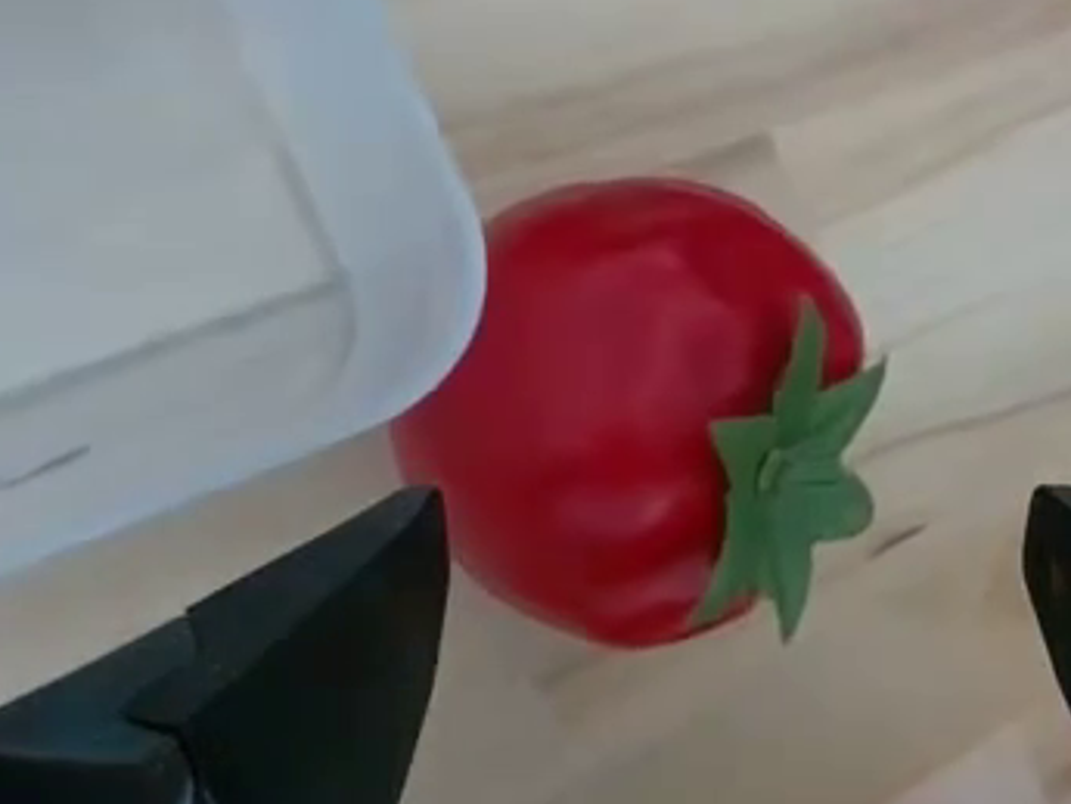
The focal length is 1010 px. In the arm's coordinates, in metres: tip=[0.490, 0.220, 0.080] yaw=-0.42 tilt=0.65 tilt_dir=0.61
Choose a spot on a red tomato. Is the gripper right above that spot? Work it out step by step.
Red tomato: pixel (622, 417)
Going straight down, the gripper lands at: (676, 544)
Offset right in the picture ≈ -0.007 m
Offset up in the picture ≈ 0.016 m
Picture right, in the arm's axes = (cos(yaw), sin(yaw)) = (cos(-0.42), sin(-0.42)) = (0.913, -0.408)
Picture up, in the arm's axes = (-sin(yaw), cos(yaw)) = (0.408, 0.913)
Move = offset right × picture right + offset up × picture up = -0.007 × (0.913, -0.408) + 0.016 × (0.408, 0.913) = (0.000, 0.017) m
Target = tip + move = (0.490, 0.220) + (0.000, 0.017) = (0.490, 0.237) m
Distance to move = √(0.000² + 0.017²) = 0.017 m
Lined up (within 0.02 m)? 0.017 < 0.02, so yes
